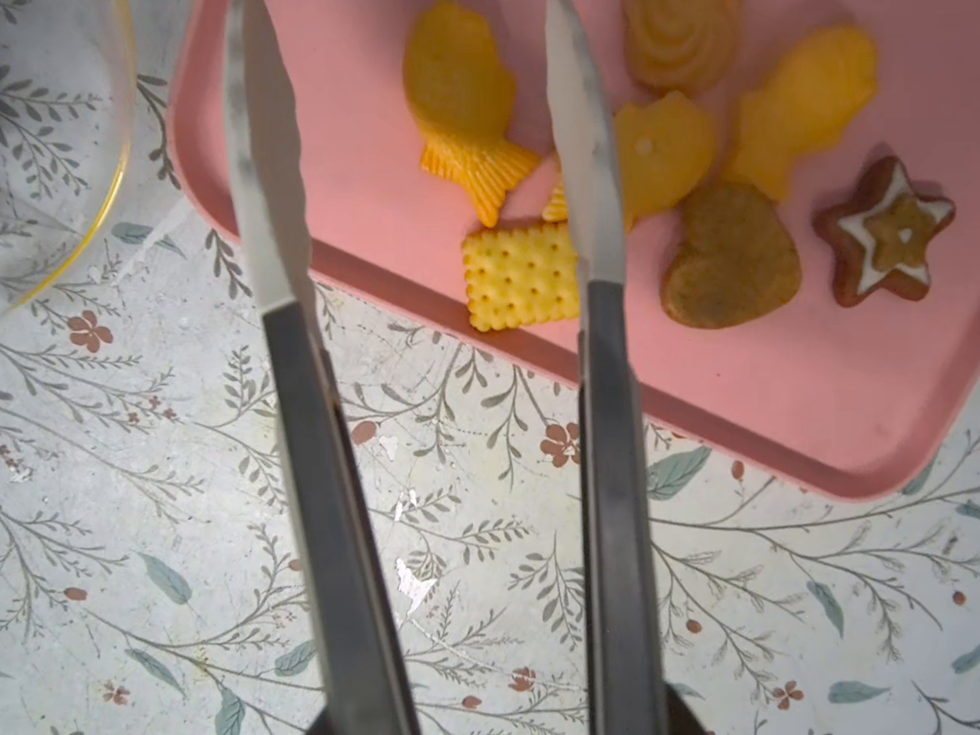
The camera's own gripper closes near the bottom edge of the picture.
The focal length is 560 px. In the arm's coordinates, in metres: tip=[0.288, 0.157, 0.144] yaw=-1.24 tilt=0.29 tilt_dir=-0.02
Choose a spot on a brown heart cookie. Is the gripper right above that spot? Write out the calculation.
Brown heart cookie: pixel (734, 274)
Spot straight below the gripper: (483, 463)
Error right in the picture ≈ 0.090 m
Error up in the picture ≈ 0.071 m
Picture right, in the arm's axes = (cos(yaw), sin(yaw)) = (cos(-1.24), sin(-1.24)) = (0.325, -0.946)
Picture up, in the arm's axes = (-sin(yaw), cos(yaw)) = (0.946, 0.325)
Move = error right · picture right + error up · picture up = 0.090 · (0.325, -0.946) + 0.071 · (0.946, 0.325) = (0.096, -0.062) m
Goal = tip + move = (0.288, 0.157) + (0.096, -0.062) = (0.384, 0.095) m
Length of the move = √(0.096² + (-0.062)²) = 0.114 m
Lined up (within 0.02 m)? 0.114 ≥ 0.02, so no
